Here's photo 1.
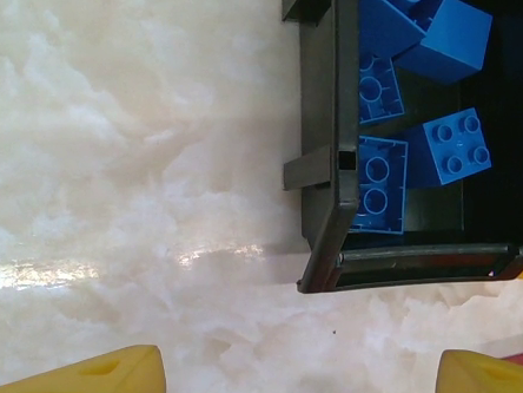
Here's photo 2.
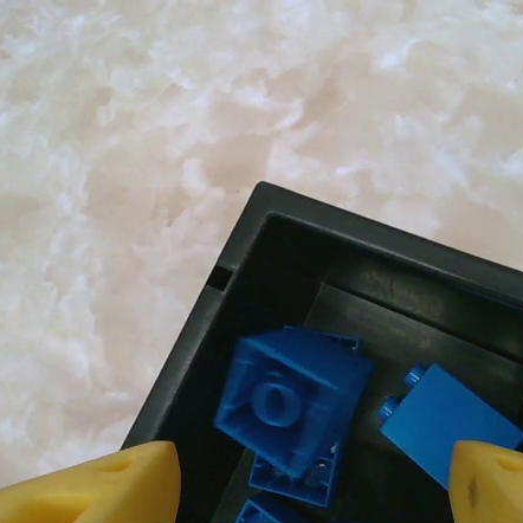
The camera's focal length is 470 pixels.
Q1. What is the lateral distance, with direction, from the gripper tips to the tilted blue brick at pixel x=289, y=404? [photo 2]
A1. left 0.8 centimeters

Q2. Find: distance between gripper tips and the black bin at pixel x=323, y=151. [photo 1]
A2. around 10.5 centimeters

